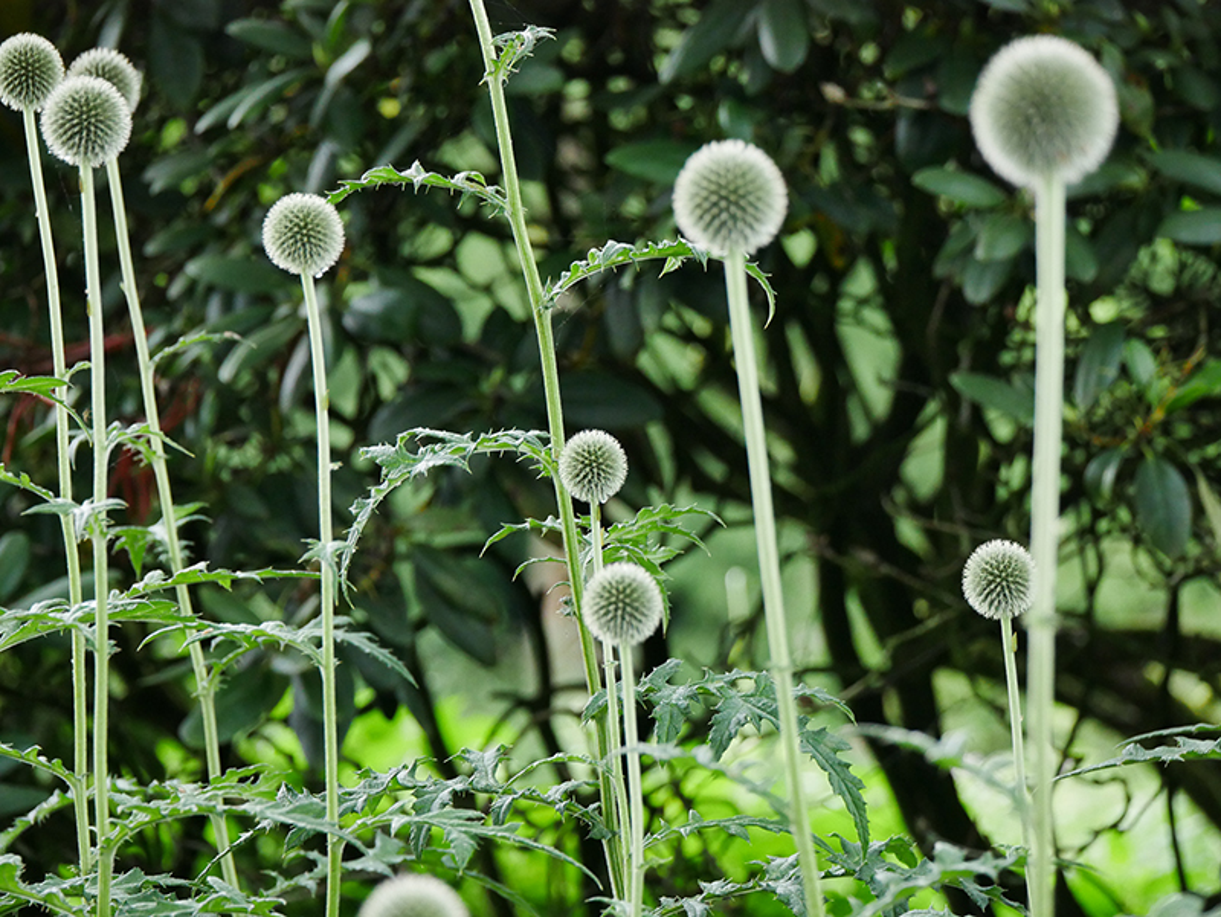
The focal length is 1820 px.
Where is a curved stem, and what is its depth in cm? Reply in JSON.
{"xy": [64, 481], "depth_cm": 92.6}
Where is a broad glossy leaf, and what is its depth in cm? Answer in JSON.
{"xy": [1163, 505], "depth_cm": 131.3}
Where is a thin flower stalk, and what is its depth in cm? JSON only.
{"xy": [167, 513], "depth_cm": 96.3}
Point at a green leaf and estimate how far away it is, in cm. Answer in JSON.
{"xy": [838, 775], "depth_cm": 83.9}
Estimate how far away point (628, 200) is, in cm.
147.6
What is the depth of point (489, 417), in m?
1.42
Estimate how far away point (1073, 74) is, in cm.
71.5
